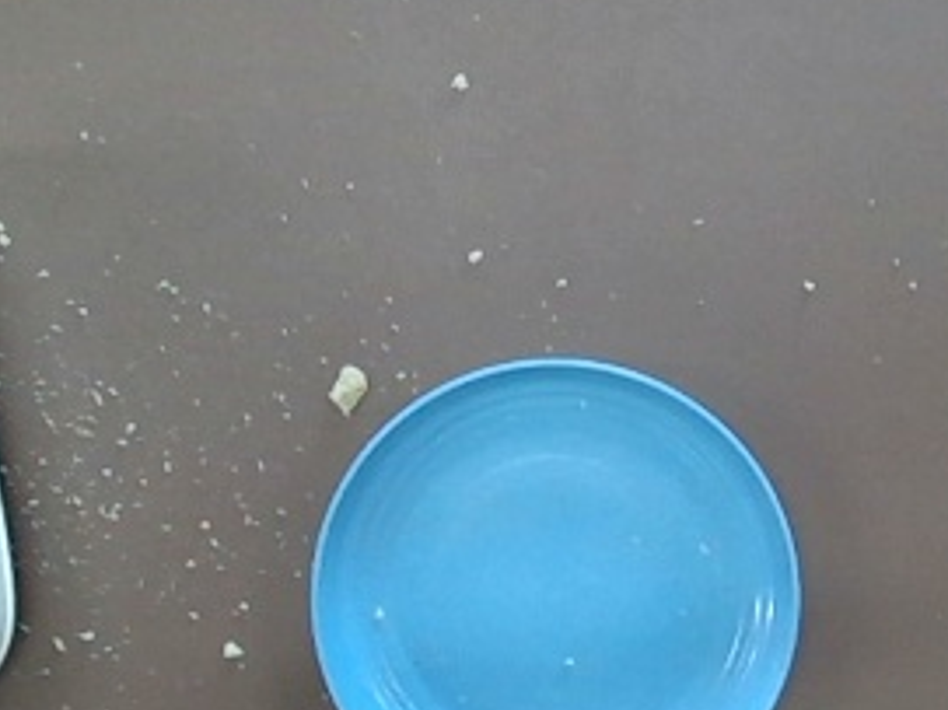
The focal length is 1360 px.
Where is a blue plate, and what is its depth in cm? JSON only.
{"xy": [557, 575], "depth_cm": 56.5}
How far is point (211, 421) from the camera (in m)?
0.56
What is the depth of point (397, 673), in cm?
56.9
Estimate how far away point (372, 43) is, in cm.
54.2
